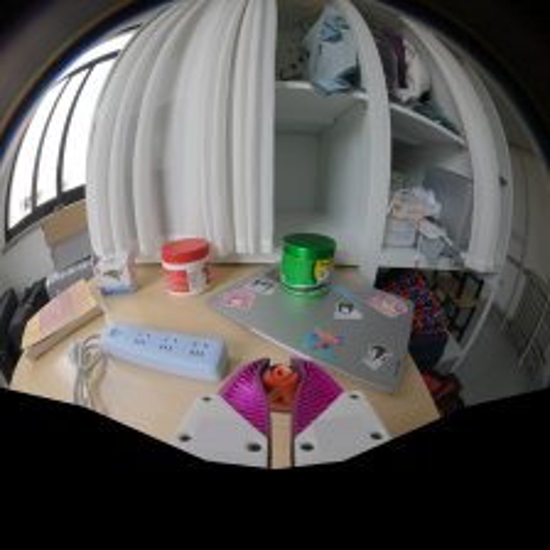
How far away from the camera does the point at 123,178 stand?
0.36 m

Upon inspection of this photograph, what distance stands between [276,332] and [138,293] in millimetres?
309

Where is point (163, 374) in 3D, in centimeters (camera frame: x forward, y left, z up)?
(21.6, 13.7, -12.2)

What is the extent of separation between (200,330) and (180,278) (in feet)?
0.37

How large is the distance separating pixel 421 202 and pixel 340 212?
31.4 centimetres

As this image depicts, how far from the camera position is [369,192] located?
44.0 cm

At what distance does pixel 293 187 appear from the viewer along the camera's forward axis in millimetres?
1035

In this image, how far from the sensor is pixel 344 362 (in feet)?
0.74

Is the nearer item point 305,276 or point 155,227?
point 305,276

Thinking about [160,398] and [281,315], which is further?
[281,315]

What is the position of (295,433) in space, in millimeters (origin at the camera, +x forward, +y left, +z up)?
(68, -8, -63)

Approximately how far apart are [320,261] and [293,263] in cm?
4.3

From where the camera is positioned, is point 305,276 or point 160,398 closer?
point 160,398

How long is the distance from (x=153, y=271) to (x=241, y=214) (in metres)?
0.27

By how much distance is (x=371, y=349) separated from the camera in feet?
0.78

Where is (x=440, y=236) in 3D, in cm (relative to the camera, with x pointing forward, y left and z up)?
(44.7, -45.0, 10.2)

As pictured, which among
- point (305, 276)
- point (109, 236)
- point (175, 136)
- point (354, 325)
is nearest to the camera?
point (354, 325)

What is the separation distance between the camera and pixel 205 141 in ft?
1.07

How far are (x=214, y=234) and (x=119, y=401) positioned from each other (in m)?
0.34

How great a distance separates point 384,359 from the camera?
8.75 inches

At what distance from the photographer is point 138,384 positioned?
0.19 meters

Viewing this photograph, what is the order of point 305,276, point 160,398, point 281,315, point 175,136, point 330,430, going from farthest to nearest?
1. point 175,136
2. point 305,276
3. point 281,315
4. point 160,398
5. point 330,430

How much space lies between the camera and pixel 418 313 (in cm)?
60.7
